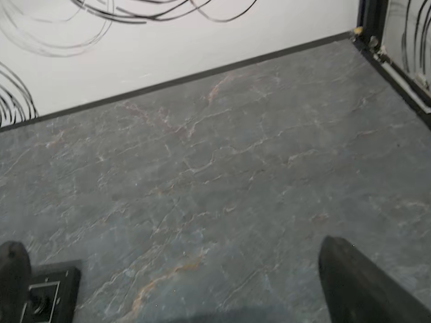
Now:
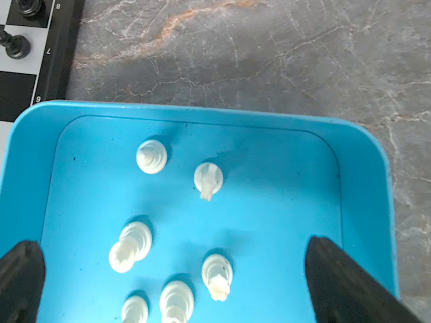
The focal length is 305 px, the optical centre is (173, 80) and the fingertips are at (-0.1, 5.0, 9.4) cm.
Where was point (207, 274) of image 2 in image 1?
out of view
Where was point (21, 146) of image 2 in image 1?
out of view
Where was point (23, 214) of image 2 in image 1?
out of view
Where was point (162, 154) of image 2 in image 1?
out of view
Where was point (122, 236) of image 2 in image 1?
out of view
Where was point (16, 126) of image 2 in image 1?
out of view
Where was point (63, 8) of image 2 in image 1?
[62, 301]
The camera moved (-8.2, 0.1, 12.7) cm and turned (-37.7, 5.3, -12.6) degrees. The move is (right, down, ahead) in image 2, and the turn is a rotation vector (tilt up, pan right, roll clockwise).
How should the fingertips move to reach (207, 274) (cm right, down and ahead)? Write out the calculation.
Same point in image 1: out of view, so can't triangulate
Depth by eye ≈ 17.2 cm
Right of the camera ≈ 1.9 cm
Down from the camera ≈ 10.2 cm
Offset = (right, down, depth) - fingertips = (1.9, 10.2, 17.2) - (-0.1, 5.0, 9.4) = (2.0, 5.2, 7.8) cm
Between the fingers? no
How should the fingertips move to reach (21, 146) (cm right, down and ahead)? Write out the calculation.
Same point in image 1: out of view, so can't triangulate
Depth by eye ≈ 16.0 cm
Right of the camera ≈ -8.0 cm
Down from the camera ≈ 3.2 cm
Offset = (right, down, depth) - fingertips = (-8.0, 3.2, 16.0) - (-0.1, 5.0, 9.4) = (-7.9, -1.8, 6.6) cm
Between the fingers? no
